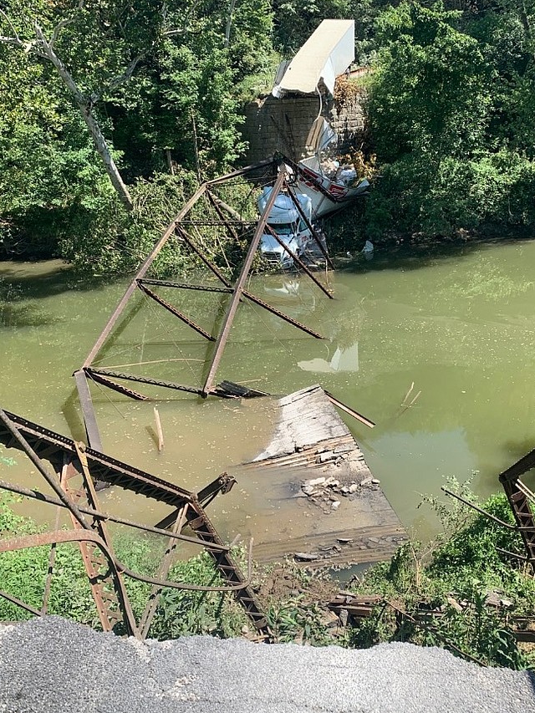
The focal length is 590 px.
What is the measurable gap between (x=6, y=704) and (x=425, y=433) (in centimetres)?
856

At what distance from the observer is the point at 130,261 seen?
20.3 metres

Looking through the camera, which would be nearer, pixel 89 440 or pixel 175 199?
pixel 89 440

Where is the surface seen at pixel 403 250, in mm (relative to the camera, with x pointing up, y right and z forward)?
(3751, 4810, 20943)

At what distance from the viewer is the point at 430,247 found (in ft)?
68.9

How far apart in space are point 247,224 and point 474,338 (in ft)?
21.3

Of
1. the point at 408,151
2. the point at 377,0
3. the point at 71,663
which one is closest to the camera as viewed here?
the point at 71,663

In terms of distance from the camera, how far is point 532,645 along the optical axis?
5867 millimetres

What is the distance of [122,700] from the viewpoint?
15.4ft

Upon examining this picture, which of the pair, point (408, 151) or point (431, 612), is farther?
point (408, 151)

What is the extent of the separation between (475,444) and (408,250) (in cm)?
1145

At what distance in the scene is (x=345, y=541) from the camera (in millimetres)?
8341

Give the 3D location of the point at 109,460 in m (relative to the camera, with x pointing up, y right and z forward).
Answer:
(-1.13, -1.71, 6.46)

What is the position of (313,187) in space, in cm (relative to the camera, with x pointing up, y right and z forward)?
(526, 145, 1853)

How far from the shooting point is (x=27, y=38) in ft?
53.0

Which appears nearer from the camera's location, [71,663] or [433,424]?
[71,663]

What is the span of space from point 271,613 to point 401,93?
61.8 ft

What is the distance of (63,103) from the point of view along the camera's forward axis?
19216 millimetres

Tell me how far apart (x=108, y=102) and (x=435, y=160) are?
1219 centimetres

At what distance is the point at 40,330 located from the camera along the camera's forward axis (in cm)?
1677

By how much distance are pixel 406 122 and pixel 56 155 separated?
11.8 m

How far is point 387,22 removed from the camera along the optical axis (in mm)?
21307

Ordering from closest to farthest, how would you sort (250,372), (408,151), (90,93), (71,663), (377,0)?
(71,663) < (250,372) < (90,93) < (408,151) < (377,0)
